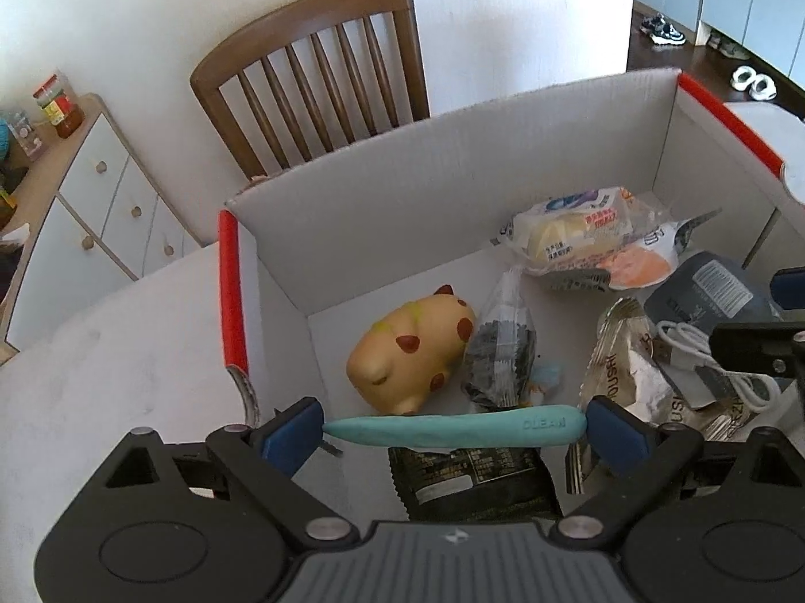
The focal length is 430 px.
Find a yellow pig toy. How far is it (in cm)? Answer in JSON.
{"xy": [410, 356], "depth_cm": 20.2}
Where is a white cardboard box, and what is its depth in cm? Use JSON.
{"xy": [459, 170], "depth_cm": 22.6}
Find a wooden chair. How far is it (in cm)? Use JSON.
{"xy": [313, 84], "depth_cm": 77.6}
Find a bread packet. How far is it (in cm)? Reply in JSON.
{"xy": [573, 233], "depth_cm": 21.3}
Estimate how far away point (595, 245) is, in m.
0.208
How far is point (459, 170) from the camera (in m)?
0.226
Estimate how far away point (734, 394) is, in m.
0.173
